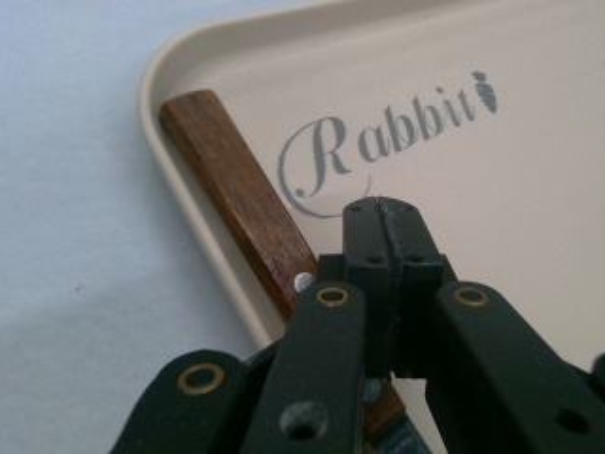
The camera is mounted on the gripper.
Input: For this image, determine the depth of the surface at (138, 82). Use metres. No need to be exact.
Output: It's roughly 0.13 m from the lens.
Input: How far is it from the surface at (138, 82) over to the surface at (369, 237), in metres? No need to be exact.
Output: Close to 0.09 m.
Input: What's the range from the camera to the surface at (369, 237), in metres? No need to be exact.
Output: Looks like 0.09 m.
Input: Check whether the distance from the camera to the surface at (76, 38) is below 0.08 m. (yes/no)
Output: no
